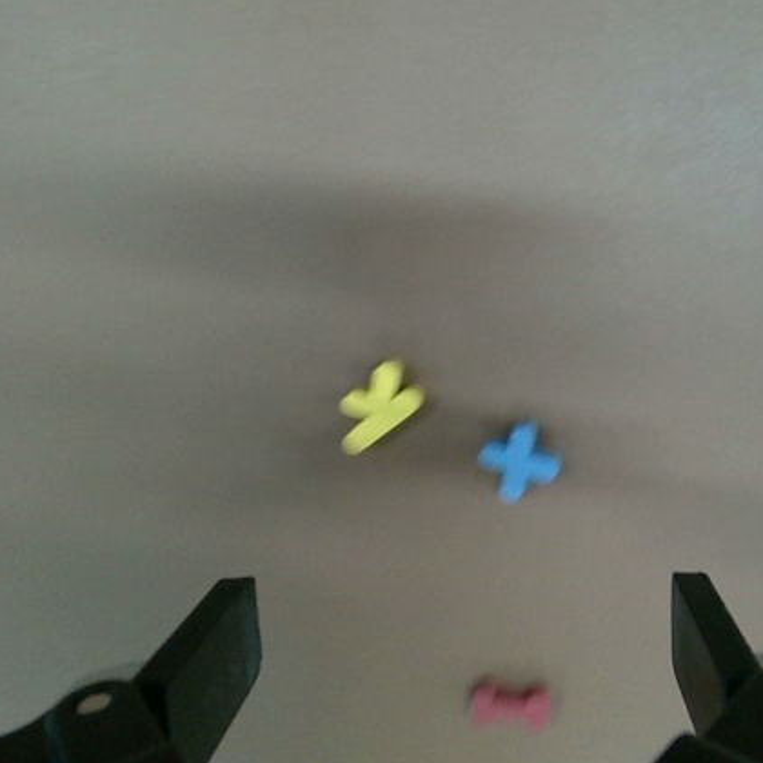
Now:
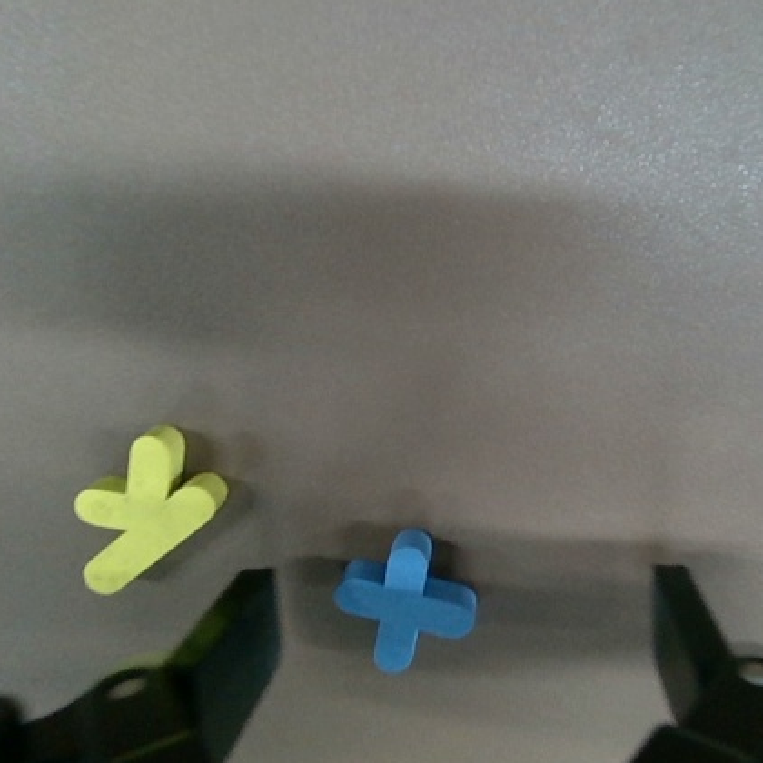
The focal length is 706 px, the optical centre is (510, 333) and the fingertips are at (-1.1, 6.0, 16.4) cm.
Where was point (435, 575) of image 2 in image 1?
[537, 446]
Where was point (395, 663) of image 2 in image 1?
[509, 499]
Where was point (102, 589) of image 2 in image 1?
[351, 452]
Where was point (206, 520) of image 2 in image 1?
[411, 412]
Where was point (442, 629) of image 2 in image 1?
[538, 478]
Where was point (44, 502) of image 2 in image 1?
[318, 403]
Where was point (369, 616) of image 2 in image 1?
[496, 471]
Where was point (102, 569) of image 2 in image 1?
[351, 441]
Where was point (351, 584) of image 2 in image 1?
[485, 452]
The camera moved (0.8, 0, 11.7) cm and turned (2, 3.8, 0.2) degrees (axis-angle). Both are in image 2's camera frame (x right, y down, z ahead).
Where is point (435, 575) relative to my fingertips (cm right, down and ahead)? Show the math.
Same point in image 1: (537, 446)
Lens distortion: small
With the camera's turn undone = (537, 446) rotated by (-2, -3.8, -0.2) degrees = (491, 471)
Parallax in y = 471 - 575 = -104 px
Pixels from centre = 471 - 333 = 138 px
Depth = (focal length * move down - pixels from centre * move ahead) / parallax = (706 * 0 - 138 * 11.7) / (-104) = (0 - 1614.6) / (-104) = -1614.6 / (-104) = 15.5 cm
Right of the camera = (x - centre x) * depth / focal length = (435 - 510) * 15.5 / 706 = -1.6 cm
Down from the camera = (y - centre y) * depth / focal length = (575 - 333) * 15.5 / 706 = 5.3 cm
Offset = (right, down, depth) - fingertips = (-1.6, 5.3, 15.5) - (-1.1, 6.0, 16.4) = (-0.5, -0.7, -0.9) cm
Between the fingers? yes
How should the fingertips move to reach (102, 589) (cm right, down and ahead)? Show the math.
Same point in image 1: (351, 452)
Lens distortion: small
With the camera's turn undone = (351, 452) rotated by (-2, -3.8, -0.2) degrees = (300, 480)
Parallax in x = 300 - 102 = 198 px
Pixels from centre = 300 - 510 = -210 px
Depth = (focal length * move right - pixels from centre * move ahead) / parallax = (706 * 0.8 - (-210) * 11.7) / 198 = (564.8 - (-2457)) / 198 = 3021.8 / 198 = 15.3 cm
Right of the camera ≈ -9.0 cm
Down from the camera ≈ 5.6 cm
Offset = (right, down, depth) - fingertips = (-9.0, 5.6, 15.3) - (-1.1, 6.0, 16.4) = (-7.9, -0.4, -1.1) cm
Between the fingers? no
